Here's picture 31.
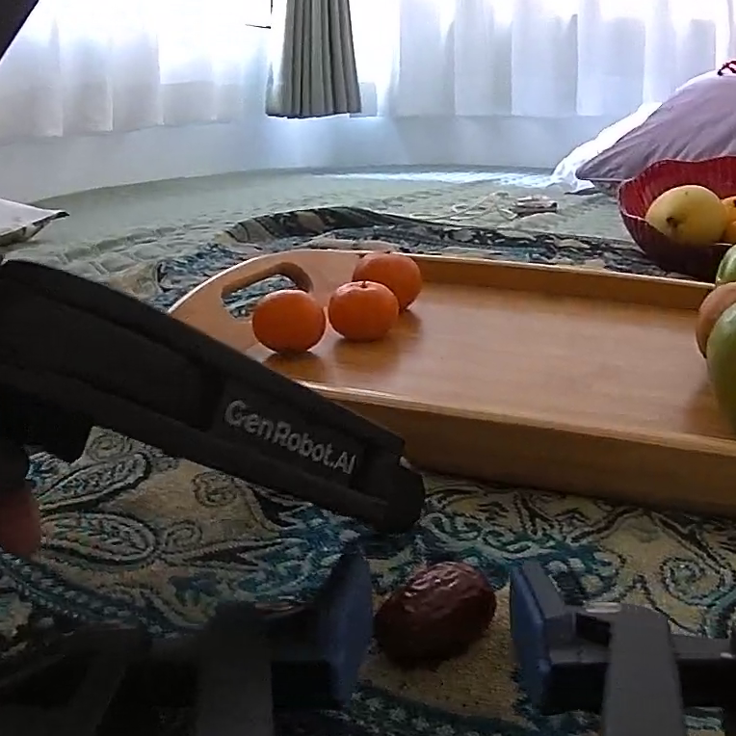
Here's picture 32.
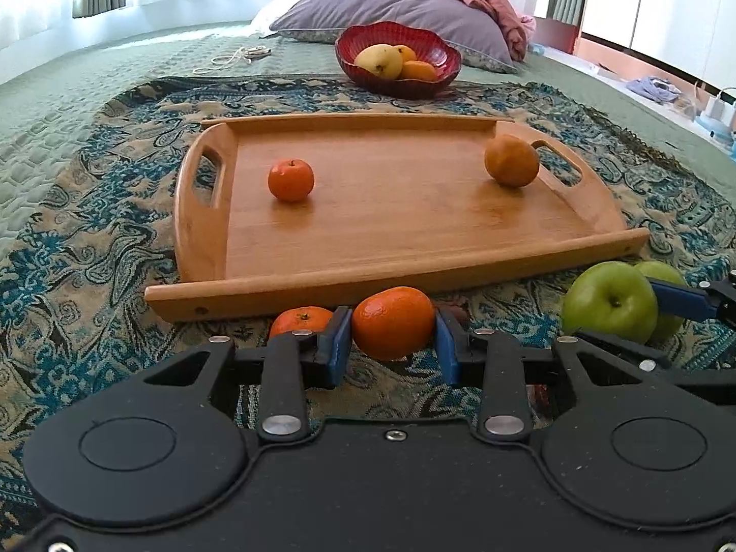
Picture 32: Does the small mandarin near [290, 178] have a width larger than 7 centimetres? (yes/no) no
